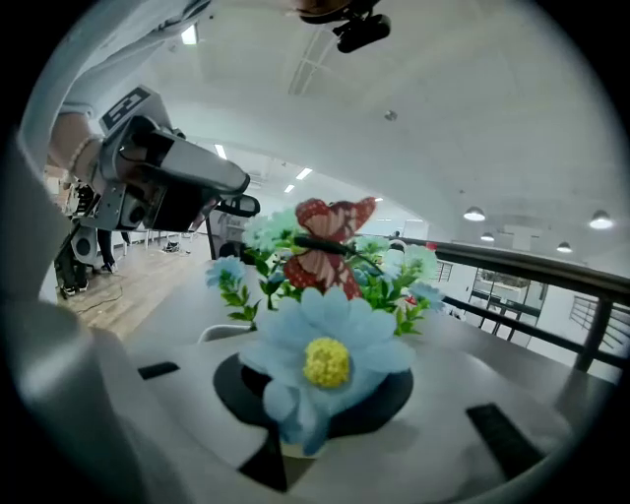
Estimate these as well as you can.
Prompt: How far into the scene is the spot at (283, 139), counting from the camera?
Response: 218.1 cm

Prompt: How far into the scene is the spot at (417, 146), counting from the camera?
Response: 266.0 cm

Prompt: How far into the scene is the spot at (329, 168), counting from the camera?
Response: 261.6 cm

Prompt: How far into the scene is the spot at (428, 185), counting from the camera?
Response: 343.7 cm

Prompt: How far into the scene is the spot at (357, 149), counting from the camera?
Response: 260.7 cm

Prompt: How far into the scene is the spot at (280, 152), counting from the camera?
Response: 224.8 cm

